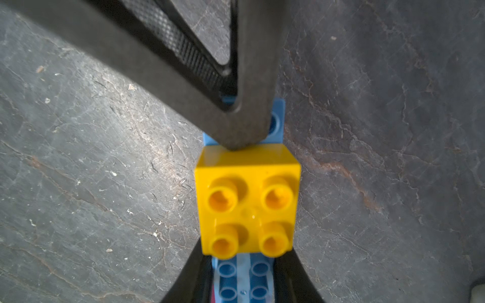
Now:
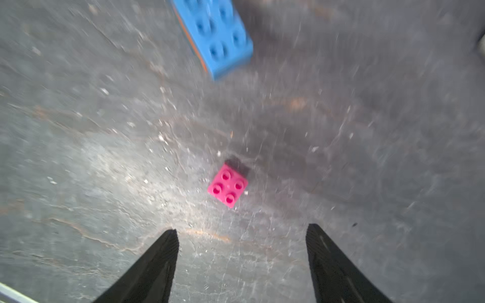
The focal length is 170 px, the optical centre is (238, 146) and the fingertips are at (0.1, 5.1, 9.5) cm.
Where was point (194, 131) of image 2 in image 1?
[188, 242]
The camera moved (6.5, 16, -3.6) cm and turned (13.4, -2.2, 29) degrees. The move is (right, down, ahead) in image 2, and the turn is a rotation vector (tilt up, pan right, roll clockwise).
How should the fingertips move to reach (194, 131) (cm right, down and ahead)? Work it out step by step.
Match in image 1: (188, 242)
Lens distortion: small
Corrected for the turn = (188, 242) rotated by (-13.4, 2.2, -29) degrees = (259, 316)
Shift in y = 316 - 131 = 185 px
Pixels from centre = 316 - 146 = 170 px
Depth = (focal length · move down - pixels from centre · move ahead) / shift = (170 · 16 - 170 · (-3.6)) / 185 = (2720 - (-612)) / 185 = 3332 / 185 = 18.0 cm
Right of the camera = (x - centre x) · depth / focal length = (194 - 238) · 18.0 / 170 = -4.7 cm
Down from the camera = (y - centre y) · depth / focal length = (131 - 146) · 18.0 / 170 = -1.6 cm
Offset = (right, down, depth) - fingertips = (-4.7, -1.6, 18.0) - (0.1, 5.1, 9.5) = (-4.8, -6.7, 8.5) cm
Between the fingers? no
